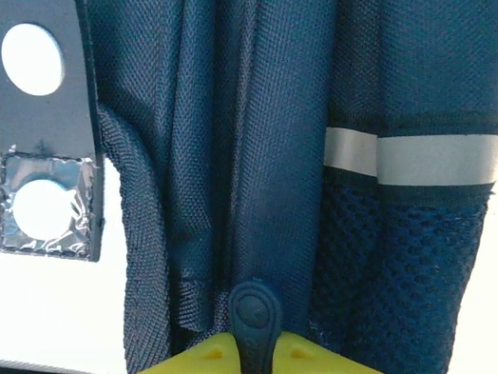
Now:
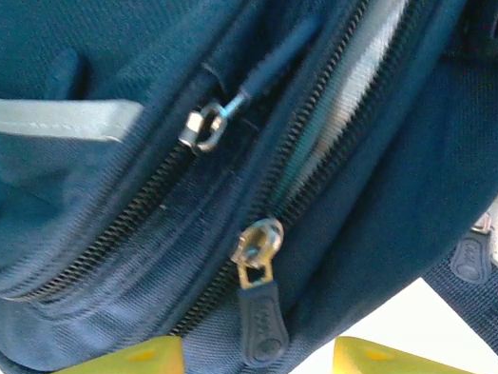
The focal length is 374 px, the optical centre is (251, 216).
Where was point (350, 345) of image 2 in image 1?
on the gripper
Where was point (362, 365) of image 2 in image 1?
on the gripper
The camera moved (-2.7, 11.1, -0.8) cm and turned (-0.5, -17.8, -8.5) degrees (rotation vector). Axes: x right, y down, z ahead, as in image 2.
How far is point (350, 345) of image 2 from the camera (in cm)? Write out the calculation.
In image 1: it moves with the camera, so can't triangulate
Estimated depth ≈ 8.2 cm
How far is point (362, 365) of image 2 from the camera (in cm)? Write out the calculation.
In image 1: it moves with the camera, so can't triangulate
Estimated depth ≈ 7.2 cm
